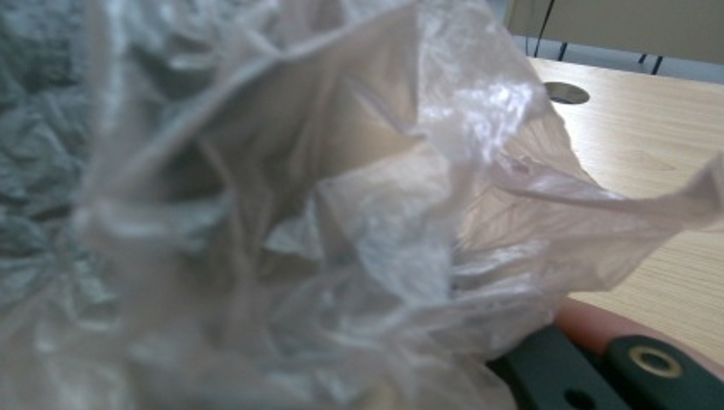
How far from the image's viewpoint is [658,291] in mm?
199

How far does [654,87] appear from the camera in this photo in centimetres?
37.8

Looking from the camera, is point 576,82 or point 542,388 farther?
point 576,82

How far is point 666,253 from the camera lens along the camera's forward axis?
0.218m

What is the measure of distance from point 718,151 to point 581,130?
0.100 m

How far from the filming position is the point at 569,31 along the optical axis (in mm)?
1341

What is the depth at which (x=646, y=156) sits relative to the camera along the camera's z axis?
29.1 cm

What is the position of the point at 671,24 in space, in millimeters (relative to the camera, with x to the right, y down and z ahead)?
(1035, -600, 1231)

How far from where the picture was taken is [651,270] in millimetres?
209

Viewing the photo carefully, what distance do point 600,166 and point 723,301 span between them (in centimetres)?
11.8

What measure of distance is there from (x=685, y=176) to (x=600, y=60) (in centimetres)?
210.3

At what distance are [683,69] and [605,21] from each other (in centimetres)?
88.6

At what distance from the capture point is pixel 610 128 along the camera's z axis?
321mm

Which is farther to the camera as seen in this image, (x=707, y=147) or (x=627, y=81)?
(x=627, y=81)

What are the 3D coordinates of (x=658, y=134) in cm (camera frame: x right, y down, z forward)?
(25.4, -6.0, 31.4)

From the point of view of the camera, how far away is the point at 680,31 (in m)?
1.237

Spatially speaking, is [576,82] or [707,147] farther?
[576,82]
